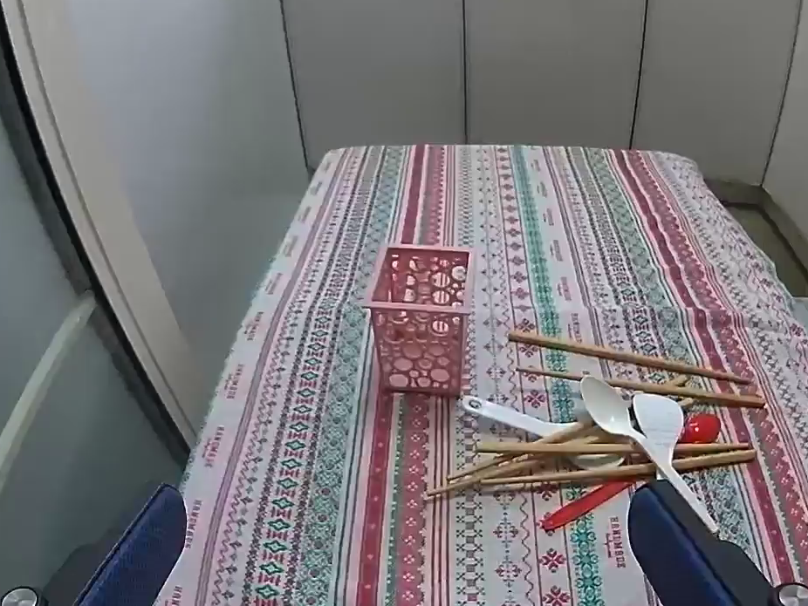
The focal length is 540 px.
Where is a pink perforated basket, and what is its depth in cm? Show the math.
Pixel: (434, 348)
Endpoints: (412, 390), (421, 245)
Span in the image = √((421 - 412)² + (390 - 245)²) = 145 px
Real span ≈ 12.1 cm
Depth = focal length · real span / span in the image = 540 · 12.1 / 145 = 45.1 cm
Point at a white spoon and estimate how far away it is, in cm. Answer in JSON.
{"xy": [661, 419], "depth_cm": 39.8}
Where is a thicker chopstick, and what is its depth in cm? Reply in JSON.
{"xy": [516, 337], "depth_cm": 49.2}
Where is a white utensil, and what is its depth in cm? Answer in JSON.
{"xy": [482, 407], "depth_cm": 42.4}
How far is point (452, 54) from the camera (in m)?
1.075
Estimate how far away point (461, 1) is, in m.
0.985
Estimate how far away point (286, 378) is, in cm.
47.1
